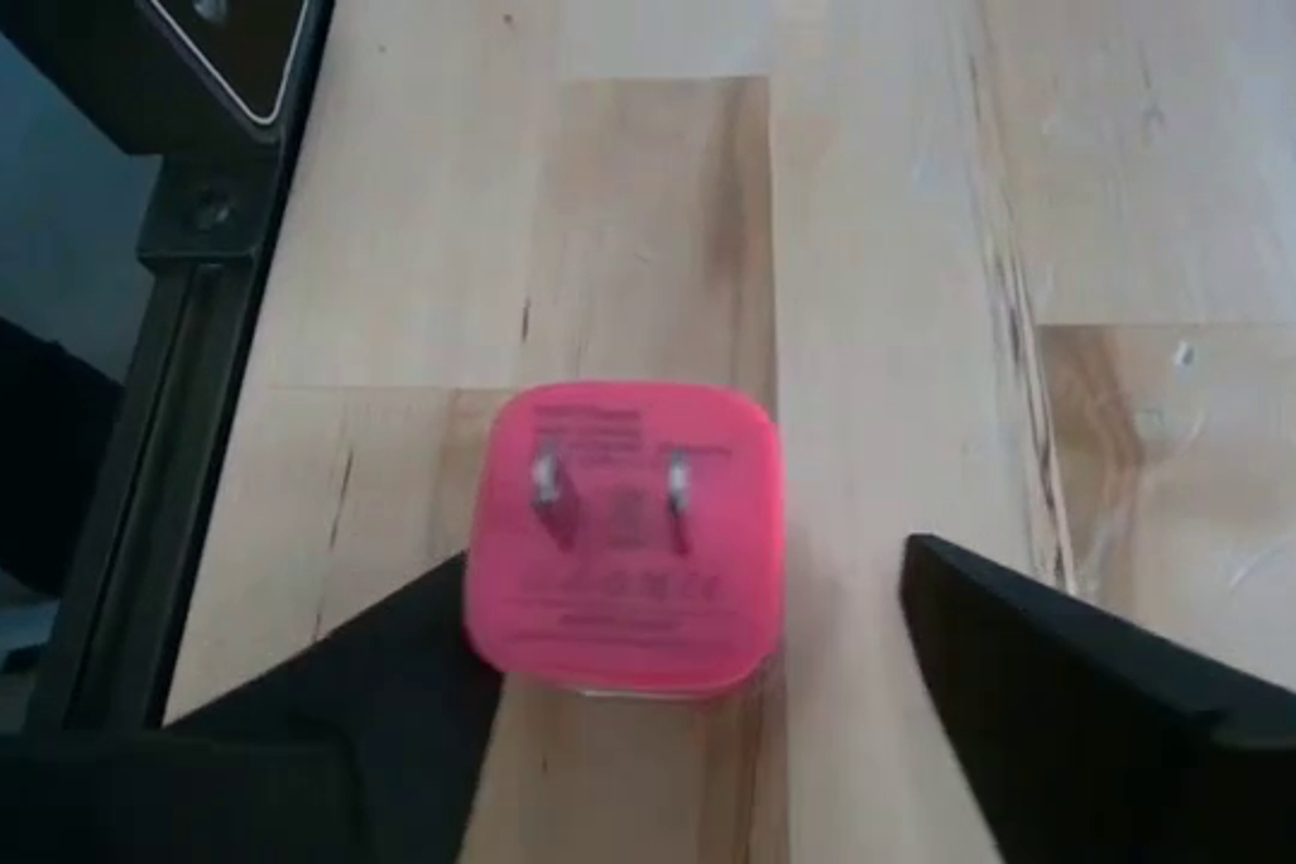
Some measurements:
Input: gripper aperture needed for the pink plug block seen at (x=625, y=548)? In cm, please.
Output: 3.4 cm
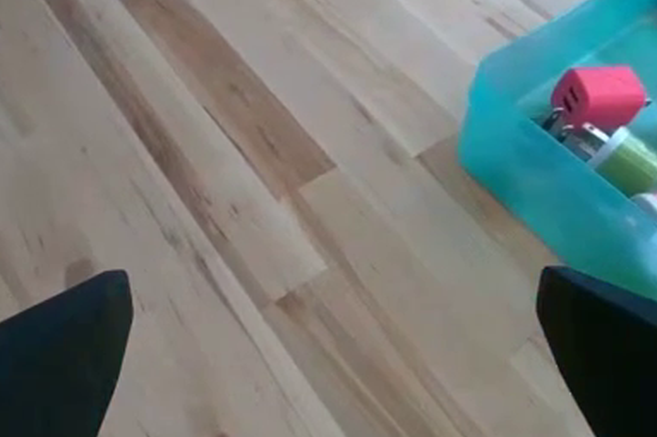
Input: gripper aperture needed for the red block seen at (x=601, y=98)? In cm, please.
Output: 3.7 cm
